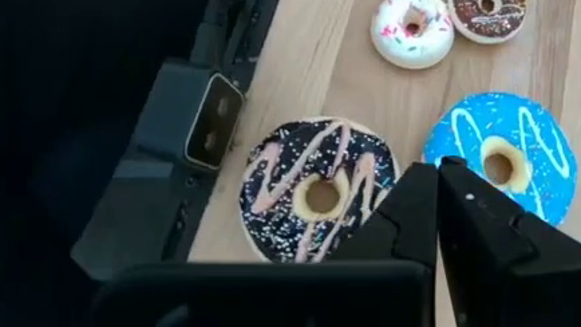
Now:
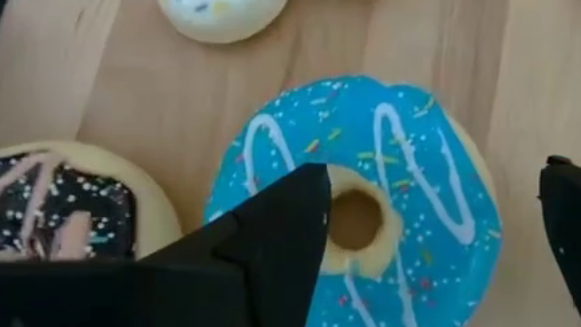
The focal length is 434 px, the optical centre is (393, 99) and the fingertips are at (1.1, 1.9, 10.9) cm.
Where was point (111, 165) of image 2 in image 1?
[368, 130]
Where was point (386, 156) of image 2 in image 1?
[525, 132]
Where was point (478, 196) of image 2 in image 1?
[569, 155]
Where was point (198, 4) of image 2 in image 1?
[411, 47]
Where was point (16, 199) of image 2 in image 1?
[331, 143]
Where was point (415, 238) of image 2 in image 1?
[542, 173]
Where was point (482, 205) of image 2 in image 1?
[571, 159]
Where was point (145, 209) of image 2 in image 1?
[393, 155]
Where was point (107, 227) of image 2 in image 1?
[383, 161]
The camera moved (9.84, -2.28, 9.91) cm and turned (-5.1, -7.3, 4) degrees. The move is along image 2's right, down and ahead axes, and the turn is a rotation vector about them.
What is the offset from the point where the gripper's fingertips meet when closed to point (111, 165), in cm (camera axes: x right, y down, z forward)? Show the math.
In image 1: (368, 130)
Lens distortion: small
Without the rotation = (368, 130) rotated by (5.1, 7.3, -4) degrees = (424, 91)
Disparity in x = 424 − 111 = 313 px
Pixels from centre = 424 − 393 = 31 px
Depth = (focal length × move right − pixels from centre × move ahead) / disparity = (434 × 9.84 − 31 × 9.91) / 313 = (4270.56 − 307.21) / 313 = 3963.35 / 313 = 12.7 cm
Right of the camera = (x − centre x) × depth / focal length = (111 − 393) × 12.7 / 434 = -8.3 cm
Down from the camera = (y − centre y) × depth / focal length = (165 − 99) × 12.7 / 434 = 1.9 cm
Offset = (right, down, depth) − fingertips = (-8.3, 1.9, 12.7) − (1.1, 1.9, 10.9) = (-9.4, 0.0, 1.8) cm
Would closing now pinch that exact spot? no
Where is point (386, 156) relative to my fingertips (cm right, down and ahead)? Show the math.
In image 1: (525, 132)
Lens distortion: small
Without the rotation = (525, 132) rotated by (5.1, 7.3, -4) degrees = (589, 82)
Disparity in x = 589 − 386 = 203 px
Pixels from centre = 589 − 393 = 196 px
Depth = (focal length × move right − pixels from centre × move ahead) / disparity = (434 × 9.84 − 196 × 9.91) / 203 = (4270.56 − 1942.36) / 203 = 2328.2 / 203 = 11.5 cm
Right of the camera = (x − centre x) × depth / focal length = (386 − 393) × 11.5 / 434 = -0.2 cm
Down from the camera = (y − centre y) × depth / focal length = (156 − 99) × 11.5 / 434 = 1.5 cm
Offset = (right, down, depth) − fingertips = (-0.2, 1.5, 11.5) − (1.1, 1.9, 10.9) = (-1.3, -0.4, 0.6) cm
Would closing now pinch that exact spot? maybe
